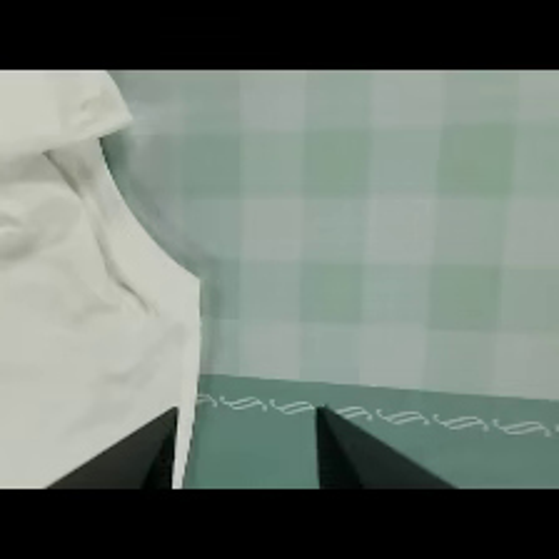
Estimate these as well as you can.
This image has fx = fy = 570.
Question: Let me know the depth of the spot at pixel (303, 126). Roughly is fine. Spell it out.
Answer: Three hundred fifty-four millimetres.

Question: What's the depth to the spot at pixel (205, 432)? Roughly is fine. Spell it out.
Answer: Four hundred ten millimetres.

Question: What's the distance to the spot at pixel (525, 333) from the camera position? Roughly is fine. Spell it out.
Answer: Three hundred forty-three millimetres.

